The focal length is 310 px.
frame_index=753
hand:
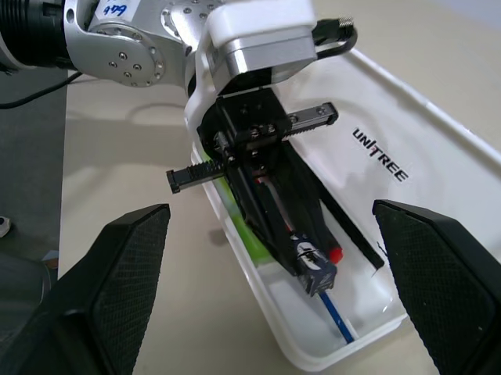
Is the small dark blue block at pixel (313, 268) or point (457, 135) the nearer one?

the small dark blue block at pixel (313, 268)

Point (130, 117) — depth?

30.9 cm

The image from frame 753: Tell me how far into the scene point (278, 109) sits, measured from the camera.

15.7 cm

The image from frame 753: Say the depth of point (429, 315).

7.3 cm

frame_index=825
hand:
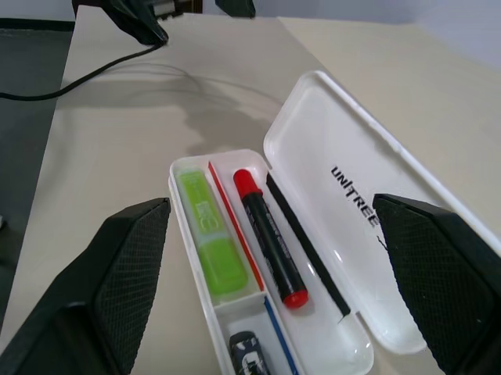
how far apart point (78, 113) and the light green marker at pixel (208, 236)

21.6 cm

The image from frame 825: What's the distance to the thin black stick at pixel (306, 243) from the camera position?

24.4 cm

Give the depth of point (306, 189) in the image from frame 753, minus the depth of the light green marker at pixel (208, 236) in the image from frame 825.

-6.5 cm

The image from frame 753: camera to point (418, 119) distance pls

20.1 cm

